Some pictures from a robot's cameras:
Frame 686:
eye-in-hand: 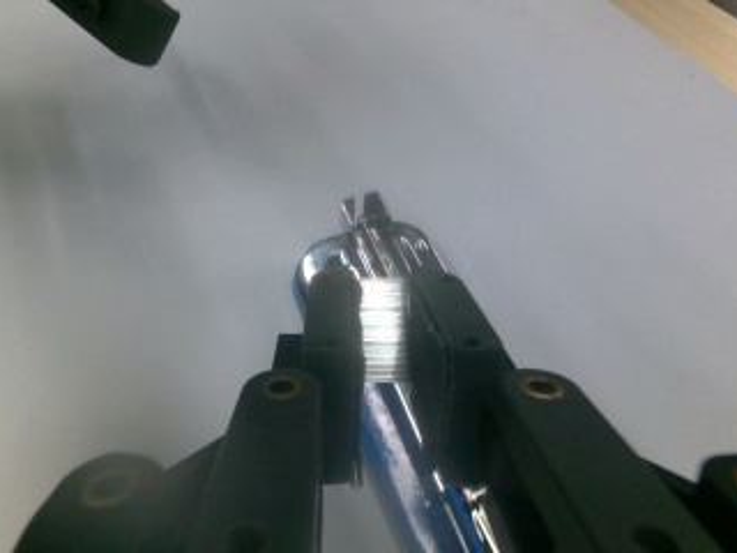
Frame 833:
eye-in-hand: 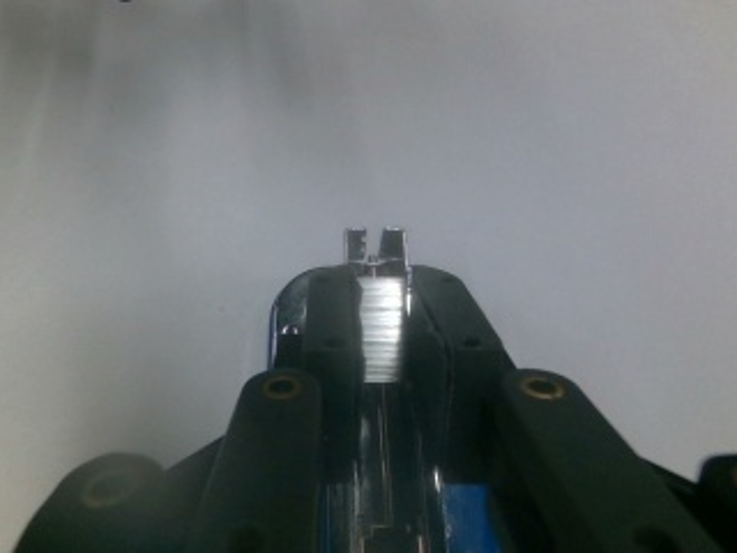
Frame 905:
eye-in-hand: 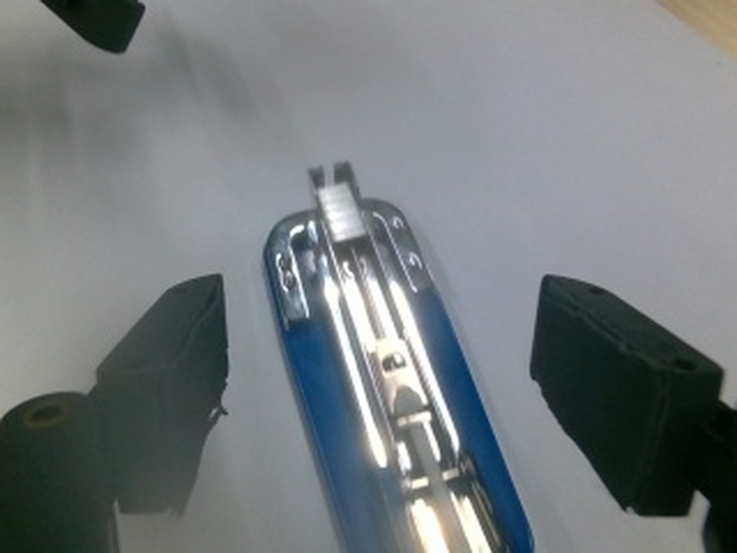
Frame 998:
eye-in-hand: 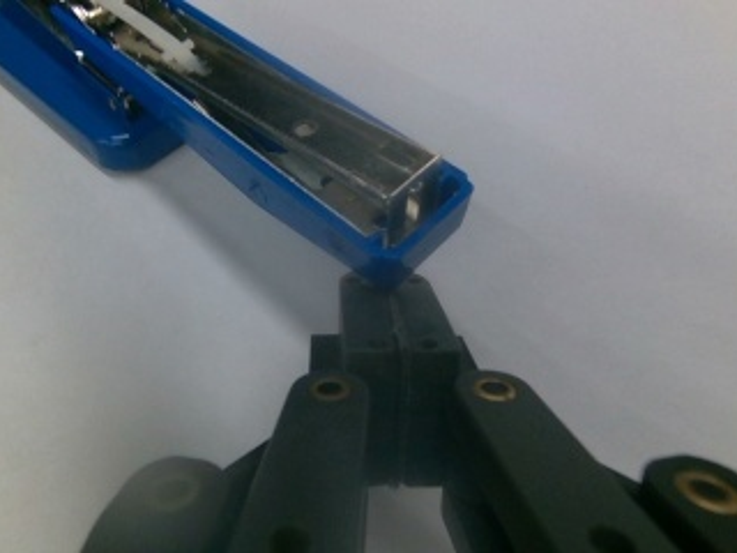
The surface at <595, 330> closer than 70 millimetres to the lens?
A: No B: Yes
A: No
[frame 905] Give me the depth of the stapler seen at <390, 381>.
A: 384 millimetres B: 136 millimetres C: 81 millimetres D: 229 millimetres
B: 136 millimetres
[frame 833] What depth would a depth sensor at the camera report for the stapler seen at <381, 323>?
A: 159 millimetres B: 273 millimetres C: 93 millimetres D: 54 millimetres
C: 93 millimetres
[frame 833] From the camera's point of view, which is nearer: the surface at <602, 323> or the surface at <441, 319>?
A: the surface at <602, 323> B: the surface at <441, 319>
B: the surface at <441, 319>
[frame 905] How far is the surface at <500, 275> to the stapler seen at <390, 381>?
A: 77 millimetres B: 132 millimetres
A: 77 millimetres
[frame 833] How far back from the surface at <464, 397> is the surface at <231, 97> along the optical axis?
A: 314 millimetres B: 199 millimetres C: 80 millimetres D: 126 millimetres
D: 126 millimetres
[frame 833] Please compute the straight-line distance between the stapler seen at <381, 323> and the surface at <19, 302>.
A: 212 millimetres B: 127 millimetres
B: 127 millimetres
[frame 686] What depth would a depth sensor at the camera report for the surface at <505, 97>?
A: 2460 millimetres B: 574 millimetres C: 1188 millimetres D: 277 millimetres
D: 277 millimetres
